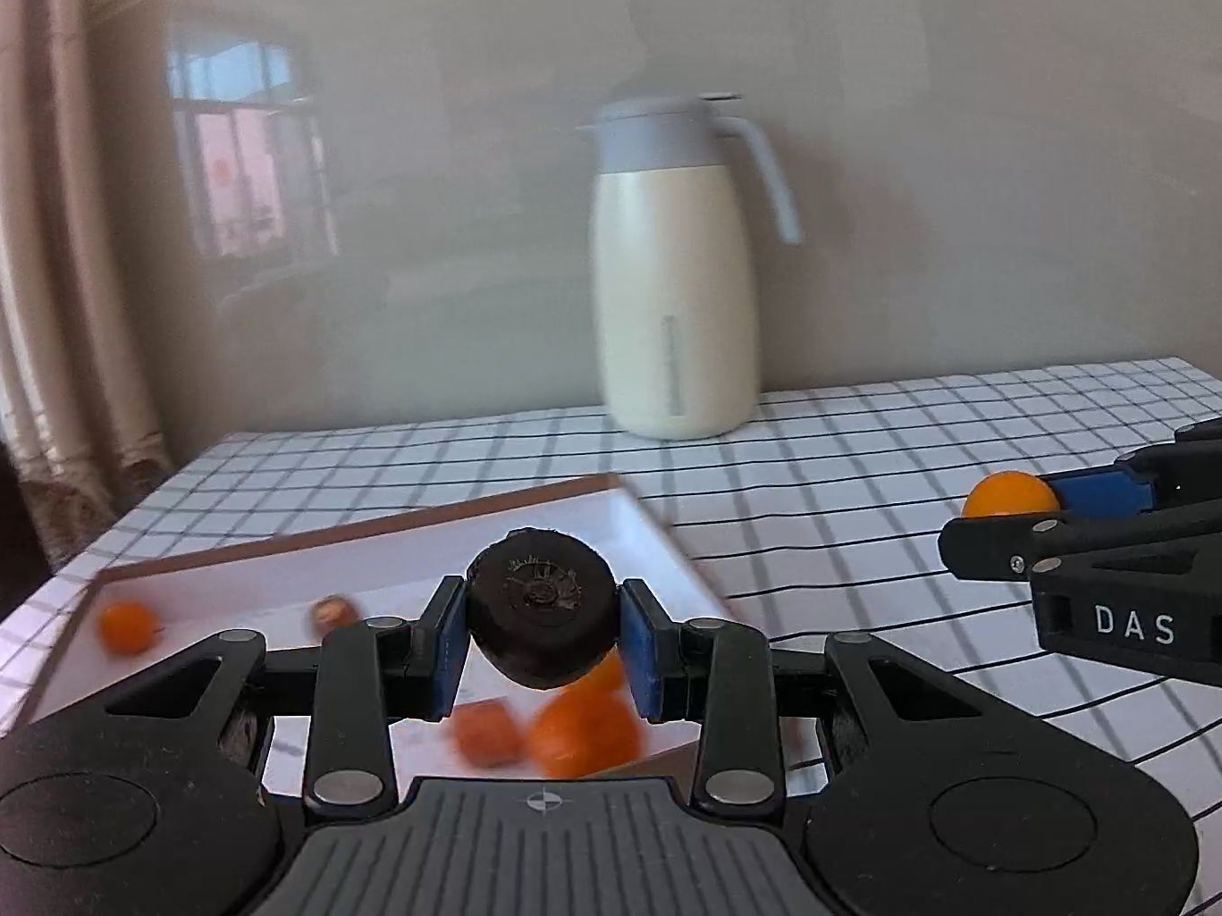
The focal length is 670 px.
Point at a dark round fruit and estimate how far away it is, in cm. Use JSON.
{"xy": [543, 613], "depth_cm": 13.8}
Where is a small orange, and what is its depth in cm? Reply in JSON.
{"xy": [1009, 492], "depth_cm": 16.6}
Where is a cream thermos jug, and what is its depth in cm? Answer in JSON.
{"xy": [677, 315], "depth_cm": 49.2}
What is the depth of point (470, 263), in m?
0.617
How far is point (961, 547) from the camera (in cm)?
16.9
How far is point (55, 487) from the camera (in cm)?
59.6
